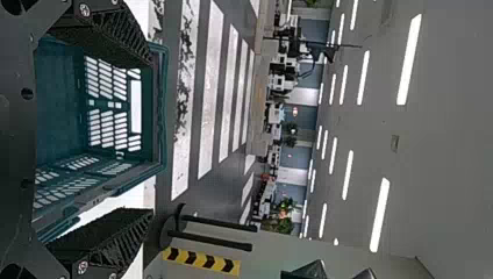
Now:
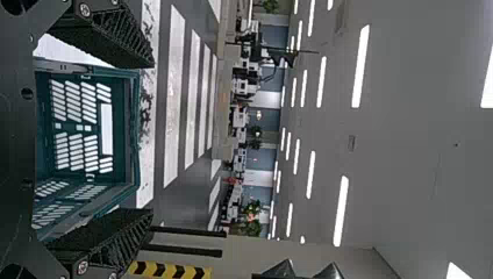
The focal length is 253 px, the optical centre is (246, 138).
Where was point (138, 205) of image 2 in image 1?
[173, 194]
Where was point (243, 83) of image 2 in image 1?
[280, 78]
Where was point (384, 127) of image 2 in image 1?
[434, 126]
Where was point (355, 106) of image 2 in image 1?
[400, 103]
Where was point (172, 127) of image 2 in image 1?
[208, 120]
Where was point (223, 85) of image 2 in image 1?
[260, 81]
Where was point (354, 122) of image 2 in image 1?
[398, 121]
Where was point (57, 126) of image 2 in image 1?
[90, 102]
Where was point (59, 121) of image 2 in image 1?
[93, 98]
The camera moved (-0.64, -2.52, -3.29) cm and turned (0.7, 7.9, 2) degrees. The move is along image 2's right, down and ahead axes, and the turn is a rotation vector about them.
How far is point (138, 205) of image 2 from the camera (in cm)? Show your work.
Same point in image 1: (173, 194)
Lens distortion: small
With the camera's turn undone = (173, 194) rotated by (-0.7, -7.9, -2) degrees = (135, 203)
Parallax in x = 135 - 138 = -3 px, too small to triangulate
Depth by eye: about 254.1 cm
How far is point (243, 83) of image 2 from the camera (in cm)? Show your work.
Same point in image 1: (280, 78)
Lens distortion: small
With the camera's turn undone = (280, 78) rotated by (-0.7, -7.9, -2) degrees = (243, 81)
Parallax in y = 81 - 83 = -2 px, too small to triangulate
Depth by eye: about 919.1 cm
